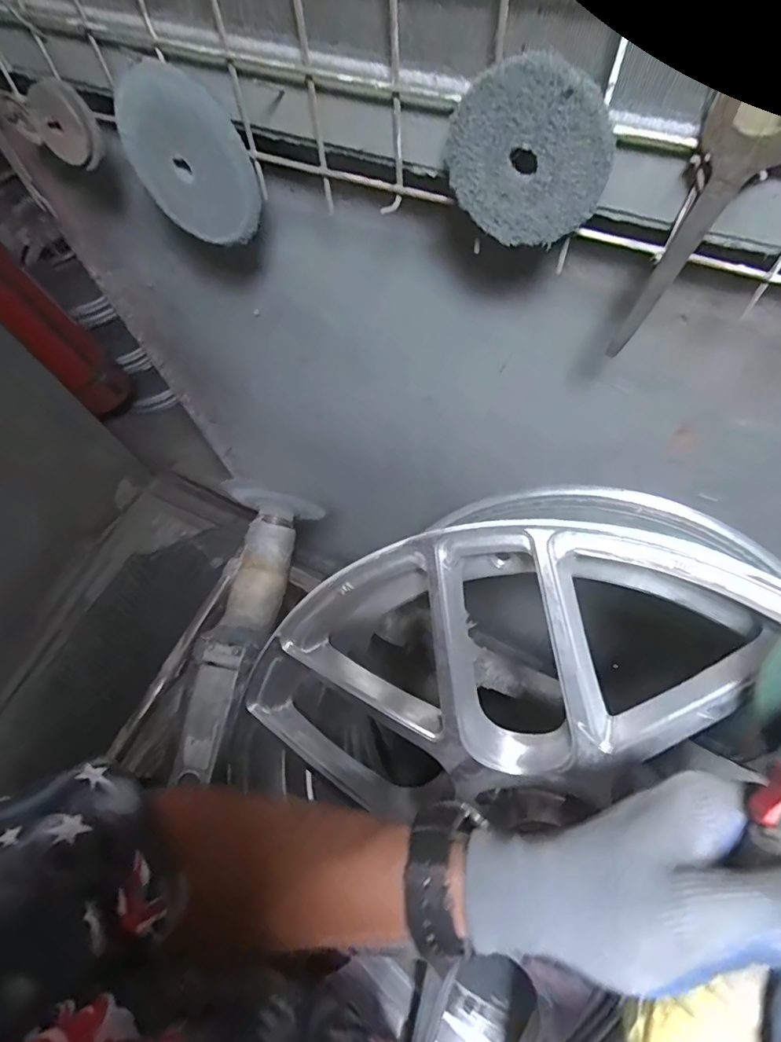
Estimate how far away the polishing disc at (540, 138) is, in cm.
26.4
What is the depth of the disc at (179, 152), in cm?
36.2
